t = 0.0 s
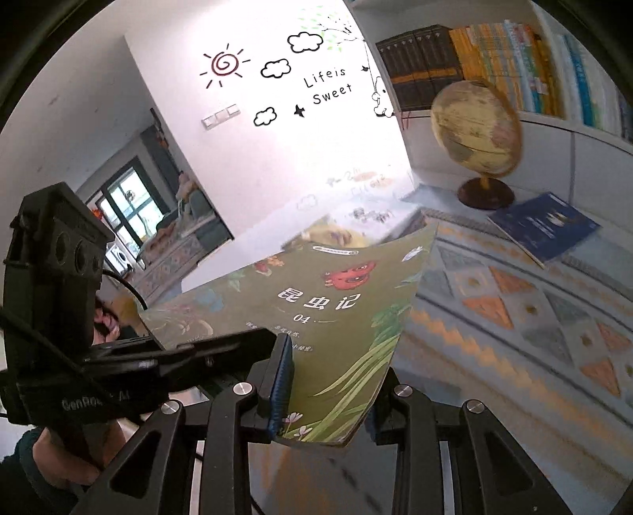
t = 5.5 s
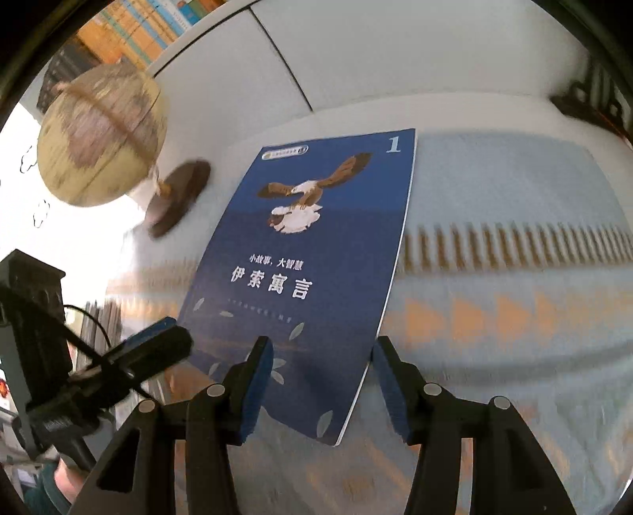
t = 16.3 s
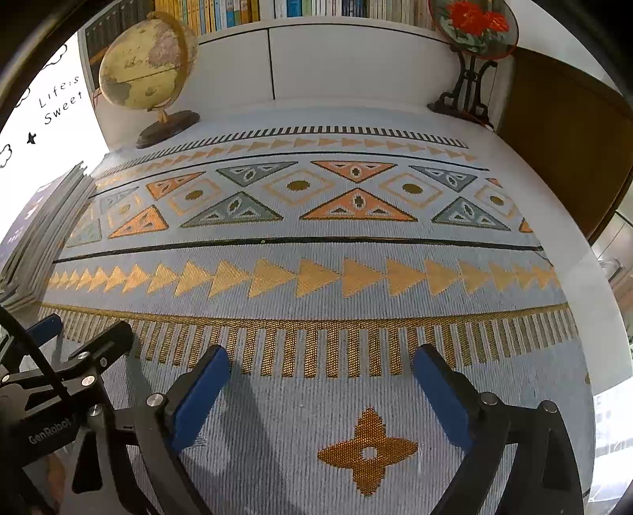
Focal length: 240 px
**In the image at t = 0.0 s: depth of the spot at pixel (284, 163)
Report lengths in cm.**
154.5 cm.

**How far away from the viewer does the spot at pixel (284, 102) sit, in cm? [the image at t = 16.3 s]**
37.0 cm.

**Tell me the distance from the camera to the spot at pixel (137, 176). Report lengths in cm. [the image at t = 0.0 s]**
333.7 cm.

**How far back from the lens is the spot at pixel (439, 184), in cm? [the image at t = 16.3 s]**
20.0 cm.

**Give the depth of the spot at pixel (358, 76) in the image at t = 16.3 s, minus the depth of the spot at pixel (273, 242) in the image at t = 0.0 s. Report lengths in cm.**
-28.0 cm.

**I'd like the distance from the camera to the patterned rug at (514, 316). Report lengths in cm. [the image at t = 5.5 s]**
10.0 cm.

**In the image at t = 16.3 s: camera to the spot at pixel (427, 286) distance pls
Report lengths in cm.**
13.7 cm.

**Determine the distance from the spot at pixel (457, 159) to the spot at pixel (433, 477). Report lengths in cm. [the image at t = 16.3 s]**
30.7 cm.

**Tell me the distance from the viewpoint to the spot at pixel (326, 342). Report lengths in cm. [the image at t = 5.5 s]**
13.8 cm.

